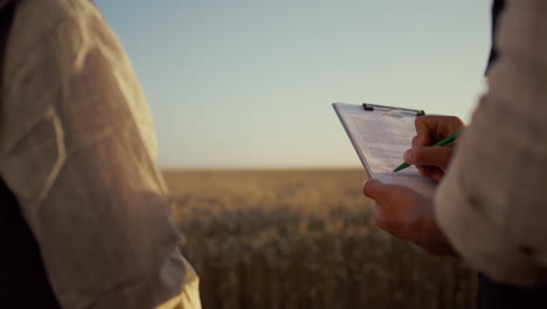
Checking: how far is the metal clip on clipboard seen at (392,109) from my camera right now? Give it in m.
1.5 m
I'd like the real length of the metal clip on clipboard seen at (392,109), please. Give it in m.
0.1 m
I want to know how far the clipboard seen at (383,142) is from the camera. Give it in m.
1.3 m
distance from camera to the green pen seen at (436,144)? Give it in m.
1.3 m
